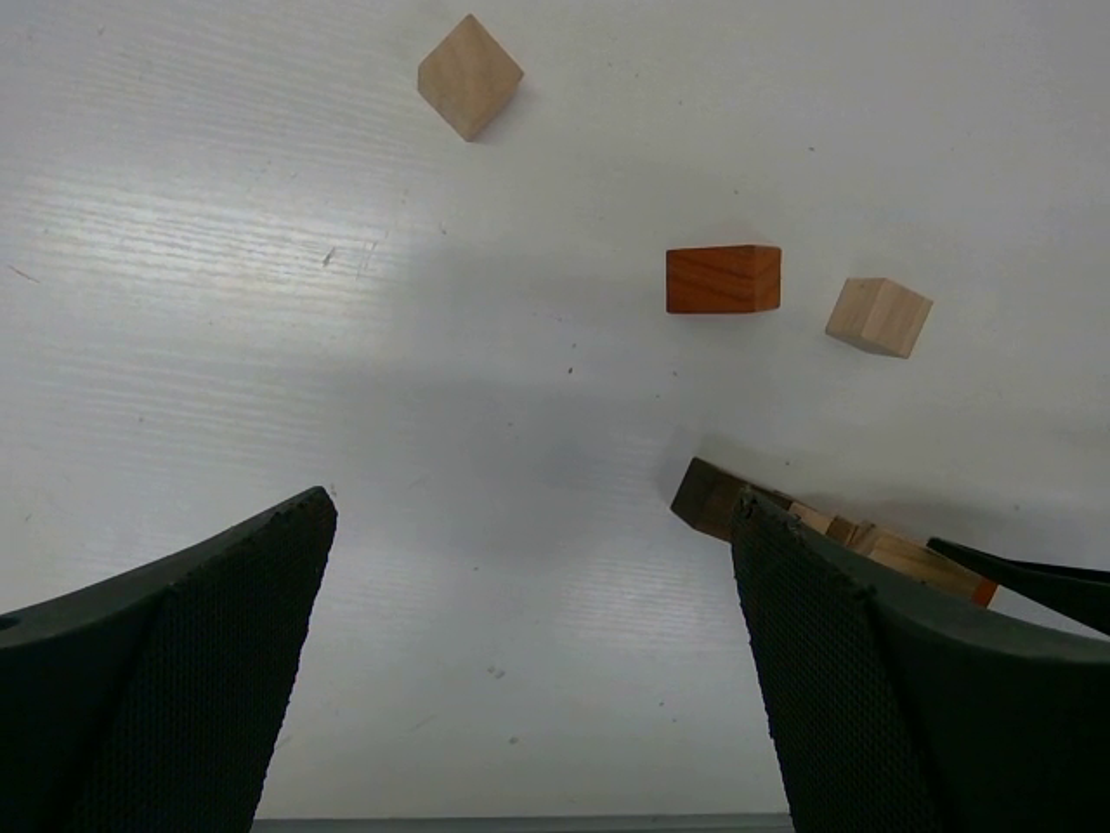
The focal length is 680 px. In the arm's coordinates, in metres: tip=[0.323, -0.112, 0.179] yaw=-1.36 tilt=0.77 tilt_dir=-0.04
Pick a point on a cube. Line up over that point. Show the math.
Cube: at (880, 316)
Going straight down, the gripper lands at: (458, 407)
Error right in the image: about 0.191 m
Error up in the image: about 0.043 m
Image right, in the arm's axes = (cos(yaw), sin(yaw)) = (cos(-1.36), sin(-1.36)) = (0.209, -0.978)
Image up, in the arm's axes = (-sin(yaw), cos(yaw)) = (0.978, 0.209)
Move = error right * image right + error up * image up = 0.191 * (0.209, -0.978) + 0.043 * (0.978, 0.209) = (0.082, -0.178) m
New position = tip + move = (0.323, -0.112) + (0.082, -0.178) = (0.405, -0.290) m
Distance to move = sqrt(0.082^2 + (-0.178)^2) = 0.196 m
Lined up before the move (within 0.02 m)? 0.196 >= 0.02, so no
